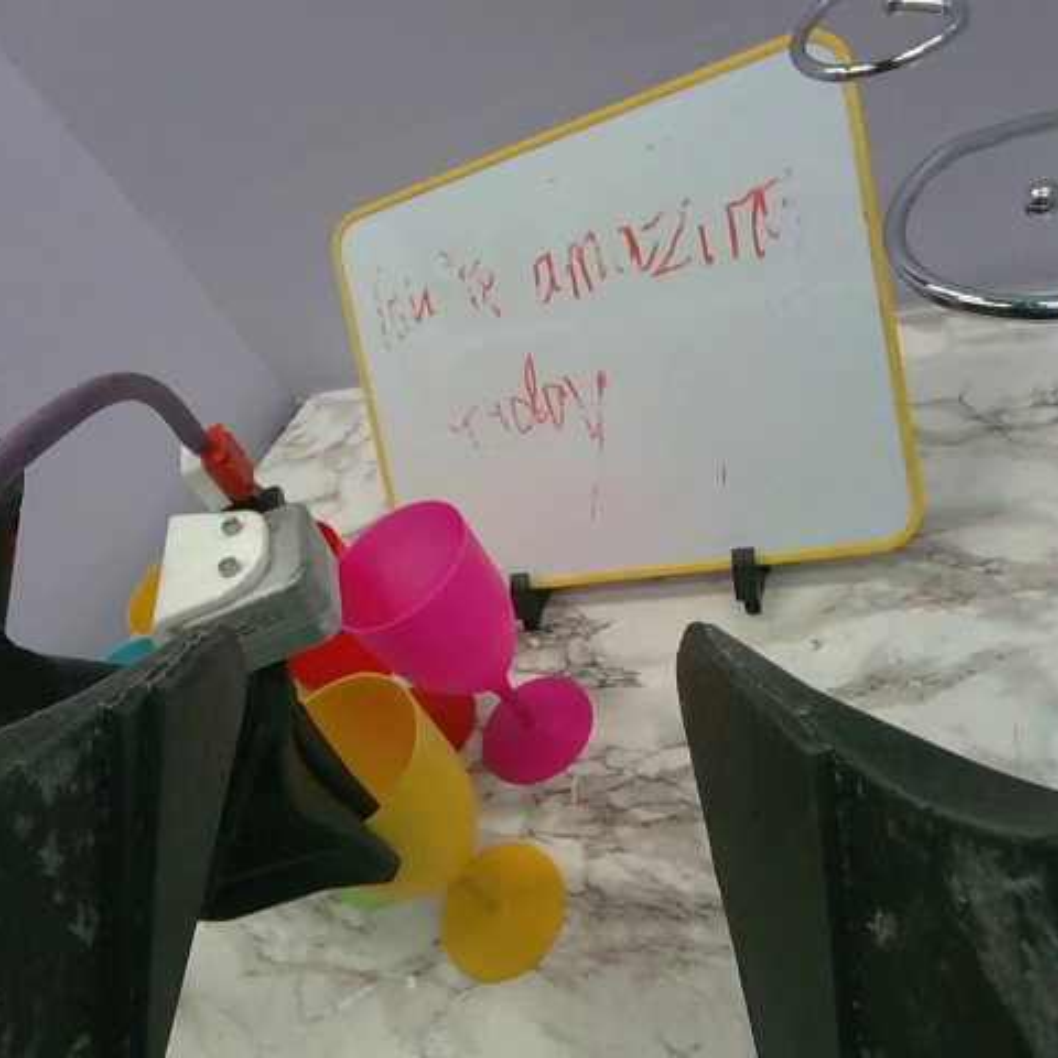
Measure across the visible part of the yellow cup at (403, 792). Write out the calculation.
Real size ≈ 10.1 cm
Edges: (362, 673), (437, 890)
Apparent size = √((437 - 362)² + (890 - 673)²) = 230 px
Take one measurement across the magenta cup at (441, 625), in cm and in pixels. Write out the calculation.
Real size ≈ 18.2 cm
Edges: (373, 527), (546, 777)
Apparent size = √((546 - 373)² + (777 - 527)²) = 304 px
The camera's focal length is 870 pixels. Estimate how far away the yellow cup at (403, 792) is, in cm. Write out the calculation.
Distance from the camera = focal length × real size / apparent size = 870 × 10.1 / 230 = 38.2 cm
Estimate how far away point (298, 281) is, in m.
0.90
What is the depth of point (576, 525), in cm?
56.5
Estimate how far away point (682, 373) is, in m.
0.51
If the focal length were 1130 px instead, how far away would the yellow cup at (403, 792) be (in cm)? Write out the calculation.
Distance from the camera = focal length × real size / apparent size = 1130 × 10.1 / 230 = 49.6 cm
